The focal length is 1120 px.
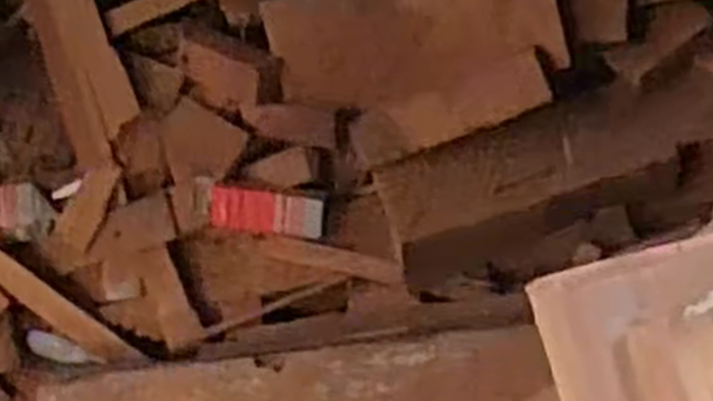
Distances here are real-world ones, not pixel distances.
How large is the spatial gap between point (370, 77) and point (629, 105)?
0.734ft

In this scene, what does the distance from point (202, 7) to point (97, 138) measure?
0.536ft

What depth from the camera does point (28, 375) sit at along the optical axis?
3.554ft

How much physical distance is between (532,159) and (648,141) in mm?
99

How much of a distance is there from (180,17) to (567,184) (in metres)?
0.383

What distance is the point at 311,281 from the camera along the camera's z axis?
101.2 cm

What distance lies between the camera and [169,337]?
105.1 cm

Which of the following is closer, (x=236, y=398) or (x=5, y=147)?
(x=236, y=398)

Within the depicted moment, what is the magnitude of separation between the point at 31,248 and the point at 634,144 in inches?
22.48

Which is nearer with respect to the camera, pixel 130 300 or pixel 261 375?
pixel 261 375

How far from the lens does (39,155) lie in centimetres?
107.7

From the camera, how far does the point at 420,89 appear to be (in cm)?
98.8

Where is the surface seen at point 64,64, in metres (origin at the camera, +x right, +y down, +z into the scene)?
(-0.281, -0.131, 1.063)

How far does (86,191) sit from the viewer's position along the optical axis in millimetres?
1072

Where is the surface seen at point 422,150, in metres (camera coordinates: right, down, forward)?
(0.057, -0.044, 0.993)

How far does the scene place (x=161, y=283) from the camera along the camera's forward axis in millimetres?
1058

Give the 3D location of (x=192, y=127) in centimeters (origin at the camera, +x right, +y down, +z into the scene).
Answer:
(-15.4, -6.9, 104.8)

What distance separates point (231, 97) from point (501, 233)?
0.276m

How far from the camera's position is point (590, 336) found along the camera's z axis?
335 mm

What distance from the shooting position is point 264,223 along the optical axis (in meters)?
1.013
